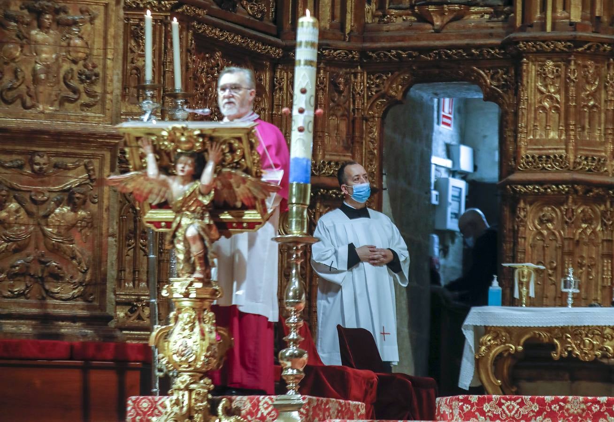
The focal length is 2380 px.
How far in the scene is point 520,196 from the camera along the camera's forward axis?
18.3m

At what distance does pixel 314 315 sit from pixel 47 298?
11.5 feet

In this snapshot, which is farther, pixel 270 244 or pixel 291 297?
pixel 270 244

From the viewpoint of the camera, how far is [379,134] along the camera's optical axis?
19.6m

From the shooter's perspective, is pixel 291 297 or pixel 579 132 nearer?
pixel 291 297

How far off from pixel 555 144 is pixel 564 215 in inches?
22.7

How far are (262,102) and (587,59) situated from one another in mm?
2629

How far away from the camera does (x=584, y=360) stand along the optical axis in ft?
53.3

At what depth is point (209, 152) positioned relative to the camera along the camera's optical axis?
848 cm

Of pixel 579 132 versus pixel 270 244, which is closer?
pixel 270 244

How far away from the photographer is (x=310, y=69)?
845 cm

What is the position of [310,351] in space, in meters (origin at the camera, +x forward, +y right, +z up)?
(13.97, 0.02, -0.83)

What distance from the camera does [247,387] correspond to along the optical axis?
9.75 metres

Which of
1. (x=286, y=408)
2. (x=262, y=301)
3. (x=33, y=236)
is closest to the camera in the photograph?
(x=286, y=408)

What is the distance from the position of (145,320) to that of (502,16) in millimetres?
5009

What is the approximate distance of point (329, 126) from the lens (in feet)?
63.1

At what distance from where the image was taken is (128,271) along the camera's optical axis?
16.0 metres

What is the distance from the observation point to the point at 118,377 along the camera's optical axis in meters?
13.9

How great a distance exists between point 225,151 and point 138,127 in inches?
12.6

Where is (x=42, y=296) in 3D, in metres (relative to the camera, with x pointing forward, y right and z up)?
(15.70, -1.75, -0.57)

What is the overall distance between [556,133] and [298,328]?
10.1 meters

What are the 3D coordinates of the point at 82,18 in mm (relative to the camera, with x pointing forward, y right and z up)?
(16156, -1524, 1310)

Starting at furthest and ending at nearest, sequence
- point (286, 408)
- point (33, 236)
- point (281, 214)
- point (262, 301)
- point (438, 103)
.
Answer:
point (438, 103) → point (281, 214) → point (33, 236) → point (262, 301) → point (286, 408)
